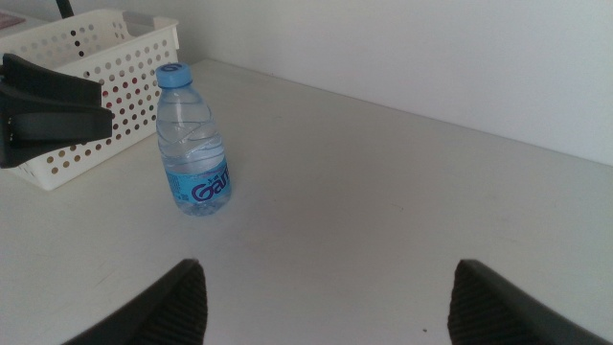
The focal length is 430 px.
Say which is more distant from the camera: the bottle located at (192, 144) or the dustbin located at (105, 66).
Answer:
That's the dustbin.
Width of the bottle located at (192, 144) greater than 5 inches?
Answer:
No
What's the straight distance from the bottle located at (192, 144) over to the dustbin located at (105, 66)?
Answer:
Estimated: 7.6 inches.
